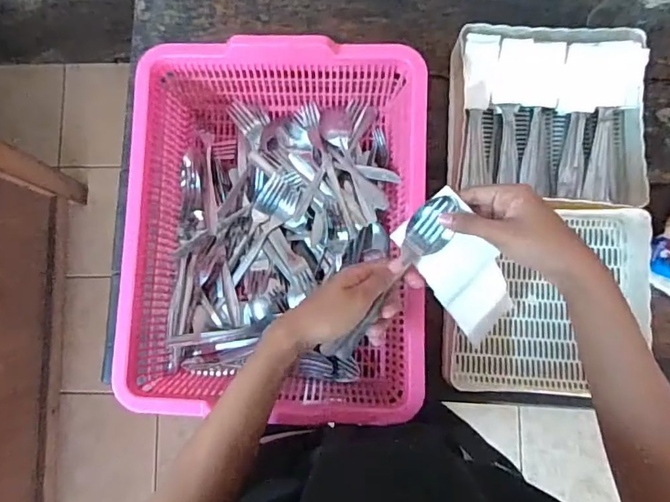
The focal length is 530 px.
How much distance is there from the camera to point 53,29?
147.2 centimetres

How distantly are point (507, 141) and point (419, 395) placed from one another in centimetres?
33.0

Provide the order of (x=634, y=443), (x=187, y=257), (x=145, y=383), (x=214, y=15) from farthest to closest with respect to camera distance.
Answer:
(x=214, y=15) → (x=187, y=257) → (x=145, y=383) → (x=634, y=443)

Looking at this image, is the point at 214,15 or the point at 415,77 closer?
the point at 415,77

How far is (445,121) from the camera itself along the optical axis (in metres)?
0.685

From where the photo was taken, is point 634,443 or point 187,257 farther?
point 187,257

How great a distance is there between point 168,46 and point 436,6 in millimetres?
353

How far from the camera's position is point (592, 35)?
62.5 centimetres

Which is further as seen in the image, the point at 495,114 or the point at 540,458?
the point at 540,458

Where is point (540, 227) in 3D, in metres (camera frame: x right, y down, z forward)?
(0.165, -0.019, 0.437)

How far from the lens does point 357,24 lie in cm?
68.5

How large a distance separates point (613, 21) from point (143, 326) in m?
0.660

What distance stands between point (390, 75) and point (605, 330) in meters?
0.337

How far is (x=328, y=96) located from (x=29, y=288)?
826 millimetres

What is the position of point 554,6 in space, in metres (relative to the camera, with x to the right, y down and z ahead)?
(0.280, -0.313, 0.697)

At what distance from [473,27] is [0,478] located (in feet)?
3.682

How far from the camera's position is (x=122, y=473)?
4.169ft

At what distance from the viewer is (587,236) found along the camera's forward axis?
0.647m

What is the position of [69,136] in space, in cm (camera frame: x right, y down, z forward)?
(-72.0, -30.9, 137.6)

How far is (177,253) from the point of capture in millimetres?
611

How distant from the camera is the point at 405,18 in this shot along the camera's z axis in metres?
0.686

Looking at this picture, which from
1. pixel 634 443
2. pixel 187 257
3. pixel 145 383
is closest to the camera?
pixel 634 443

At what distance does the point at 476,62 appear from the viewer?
63.4 cm
